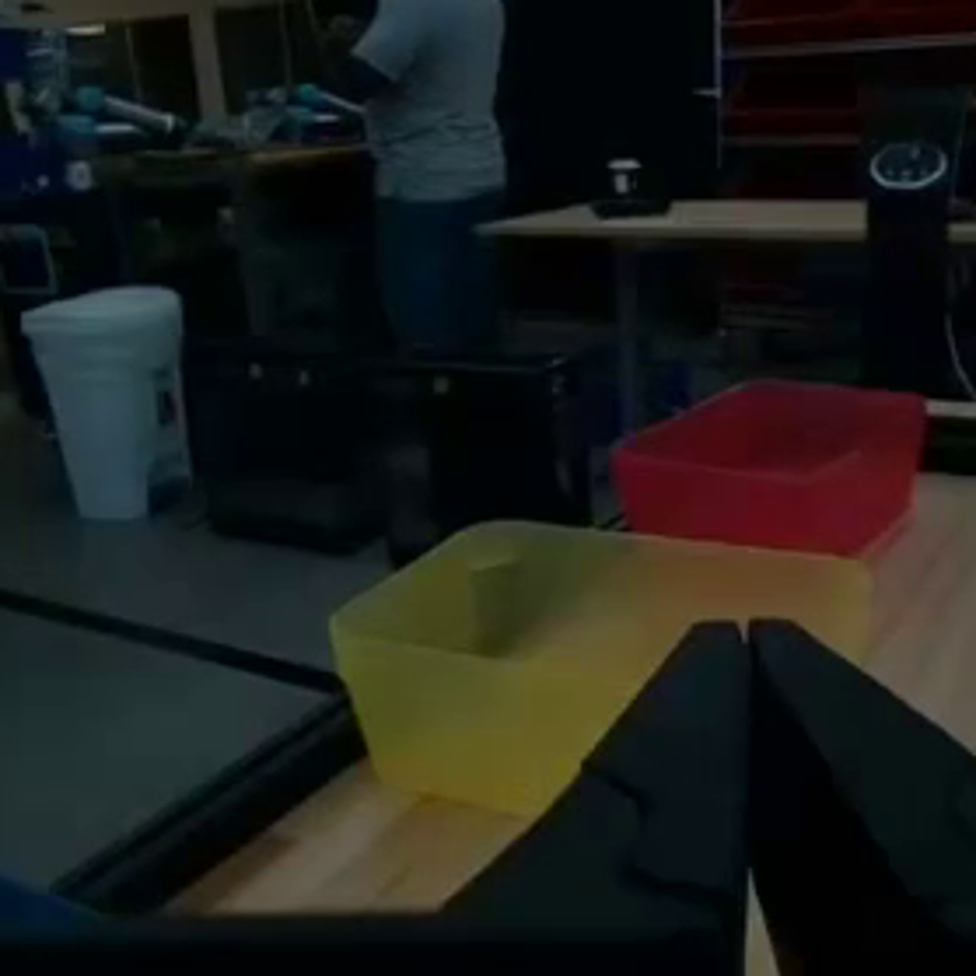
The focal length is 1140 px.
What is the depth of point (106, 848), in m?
0.384
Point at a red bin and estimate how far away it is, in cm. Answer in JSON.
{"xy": [750, 442], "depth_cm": 77.1}
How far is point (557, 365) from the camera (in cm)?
258.9
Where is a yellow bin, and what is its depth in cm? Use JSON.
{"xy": [501, 694], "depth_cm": 39.4}
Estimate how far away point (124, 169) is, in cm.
356.8
